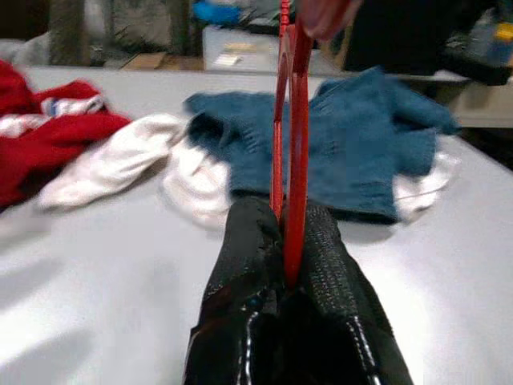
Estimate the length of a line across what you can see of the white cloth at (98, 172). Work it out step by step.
Actual size ~ 17.0 cm
Edges: (43, 207), (184, 120)
Apparent size = sqrt((184 - 43)**2 + (207 - 120)**2) = 166 px
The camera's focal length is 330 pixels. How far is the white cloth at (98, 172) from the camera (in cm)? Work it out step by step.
Depth = focal length * actual size / apparent size = 330 * 17.0 / 166 = 33.8 cm
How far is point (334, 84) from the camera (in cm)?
45.0
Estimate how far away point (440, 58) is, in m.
0.858
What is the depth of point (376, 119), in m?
0.373
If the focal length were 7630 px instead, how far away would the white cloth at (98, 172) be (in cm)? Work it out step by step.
Depth = focal length * actual size / apparent size = 7630 * 17.0 / 166 = 781.4 cm
